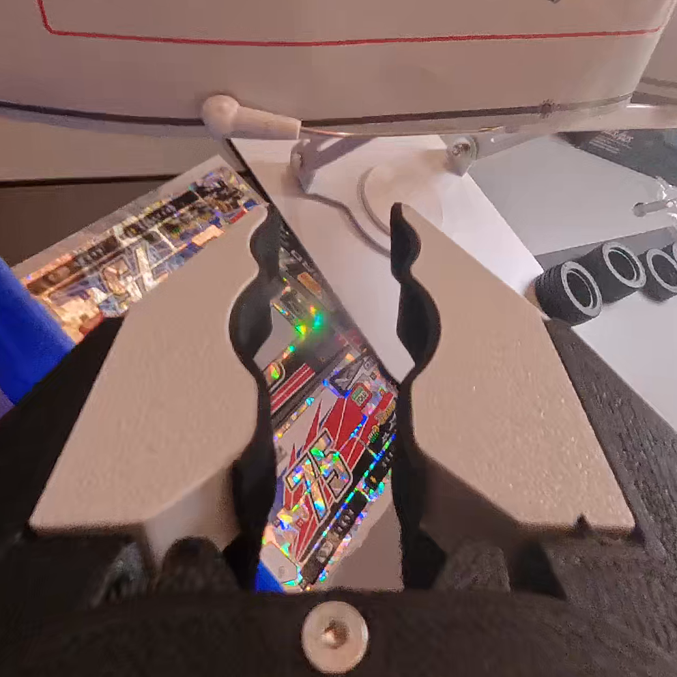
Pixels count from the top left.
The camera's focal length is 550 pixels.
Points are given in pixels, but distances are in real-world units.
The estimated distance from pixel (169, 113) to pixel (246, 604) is 13.0 cm.
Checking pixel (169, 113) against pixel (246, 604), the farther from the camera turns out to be pixel (169, 113).
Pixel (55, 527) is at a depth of 6.7 cm.
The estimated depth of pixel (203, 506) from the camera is 7.0 cm.
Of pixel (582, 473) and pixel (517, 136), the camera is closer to pixel (582, 473).
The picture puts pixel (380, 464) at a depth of 29.5 cm.
